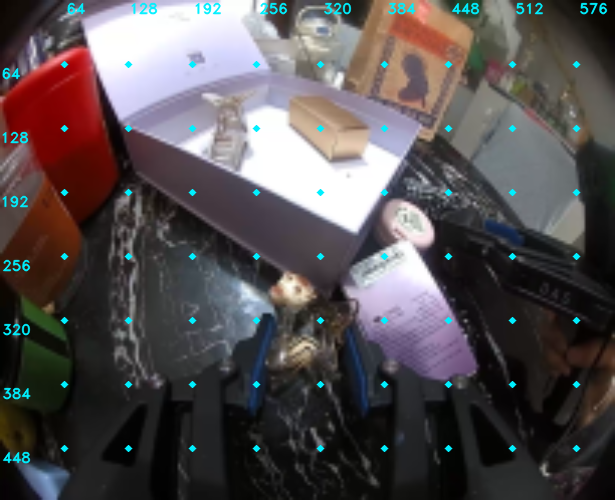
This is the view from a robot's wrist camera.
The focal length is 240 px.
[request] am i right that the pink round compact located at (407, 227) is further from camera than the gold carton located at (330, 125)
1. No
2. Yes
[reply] 1
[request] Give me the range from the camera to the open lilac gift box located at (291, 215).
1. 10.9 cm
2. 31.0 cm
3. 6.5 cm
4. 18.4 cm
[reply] 1
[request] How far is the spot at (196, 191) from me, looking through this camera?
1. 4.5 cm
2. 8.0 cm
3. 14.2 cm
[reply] 3
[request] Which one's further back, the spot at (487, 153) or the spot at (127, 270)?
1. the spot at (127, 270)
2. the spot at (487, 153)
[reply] 2
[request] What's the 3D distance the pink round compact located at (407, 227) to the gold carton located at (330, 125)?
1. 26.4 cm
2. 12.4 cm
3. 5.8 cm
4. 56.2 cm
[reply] 2
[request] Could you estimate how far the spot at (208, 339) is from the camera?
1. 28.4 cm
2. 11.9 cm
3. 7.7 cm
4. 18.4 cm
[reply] 2
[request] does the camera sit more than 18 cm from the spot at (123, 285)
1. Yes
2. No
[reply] 2
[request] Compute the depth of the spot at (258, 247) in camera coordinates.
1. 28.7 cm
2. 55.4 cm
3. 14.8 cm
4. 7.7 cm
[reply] 3
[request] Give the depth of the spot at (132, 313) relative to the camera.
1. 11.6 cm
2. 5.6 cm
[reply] 1
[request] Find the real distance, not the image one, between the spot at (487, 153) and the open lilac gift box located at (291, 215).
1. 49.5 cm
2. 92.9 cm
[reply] 2
